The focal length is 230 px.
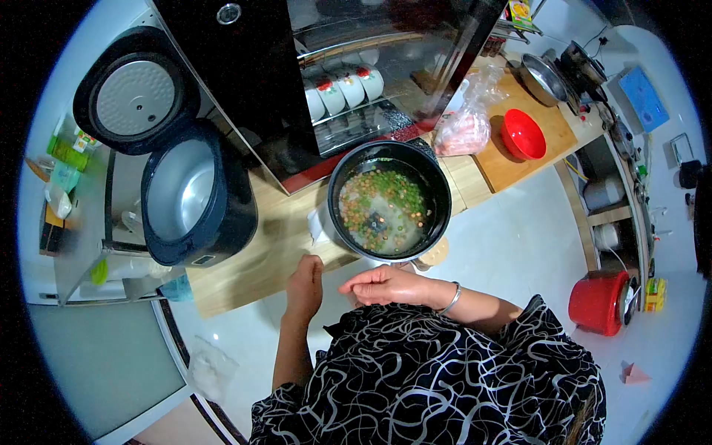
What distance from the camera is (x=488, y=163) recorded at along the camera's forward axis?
584 mm

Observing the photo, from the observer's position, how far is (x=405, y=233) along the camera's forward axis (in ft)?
1.688

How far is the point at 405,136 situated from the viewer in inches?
23.63

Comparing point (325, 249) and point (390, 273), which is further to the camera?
point (325, 249)

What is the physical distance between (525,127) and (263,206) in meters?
0.850

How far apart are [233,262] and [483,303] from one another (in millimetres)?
570

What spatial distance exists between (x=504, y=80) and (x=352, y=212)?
3.144ft

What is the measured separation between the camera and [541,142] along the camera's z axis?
1.957ft

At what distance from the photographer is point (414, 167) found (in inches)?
20.01

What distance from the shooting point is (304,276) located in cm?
32.6

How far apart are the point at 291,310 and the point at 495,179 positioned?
0.614 m

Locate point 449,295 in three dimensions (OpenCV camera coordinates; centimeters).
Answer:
(11.8, 10.3, 29.9)

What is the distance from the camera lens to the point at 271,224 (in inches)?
21.11

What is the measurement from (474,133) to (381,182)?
304mm

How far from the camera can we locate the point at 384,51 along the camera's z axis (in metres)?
0.498

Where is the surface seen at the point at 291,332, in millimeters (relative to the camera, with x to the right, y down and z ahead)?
(-122, 178, 327)

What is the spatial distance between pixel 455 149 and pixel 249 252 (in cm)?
60.4

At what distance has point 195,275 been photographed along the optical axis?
50.9 centimetres

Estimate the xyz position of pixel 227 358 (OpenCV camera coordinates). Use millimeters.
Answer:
(-919, 893, 1093)
